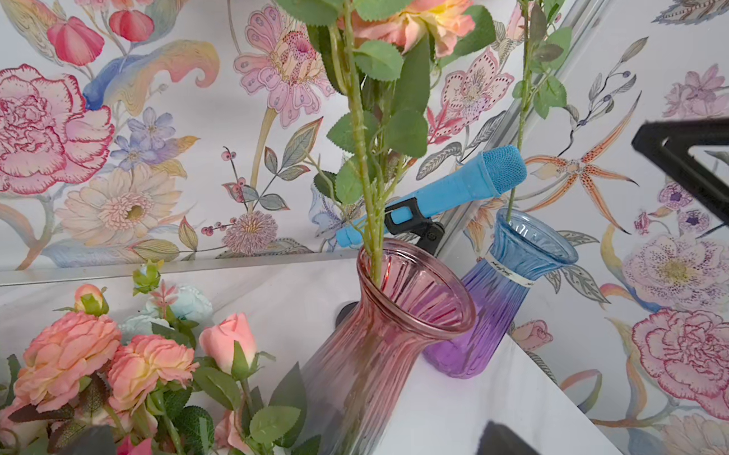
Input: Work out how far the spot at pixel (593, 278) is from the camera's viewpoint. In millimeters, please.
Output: Roughly 709 mm.
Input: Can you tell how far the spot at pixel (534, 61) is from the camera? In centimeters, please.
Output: About 49.0 cm from the camera.
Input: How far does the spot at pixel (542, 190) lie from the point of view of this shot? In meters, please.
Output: About 0.767 m from the camera.
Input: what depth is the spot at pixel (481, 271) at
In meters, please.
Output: Maybe 0.533 m.
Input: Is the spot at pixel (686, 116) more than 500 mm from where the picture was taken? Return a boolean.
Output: True
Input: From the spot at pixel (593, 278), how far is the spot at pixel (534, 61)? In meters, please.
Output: My estimate is 0.387 m.
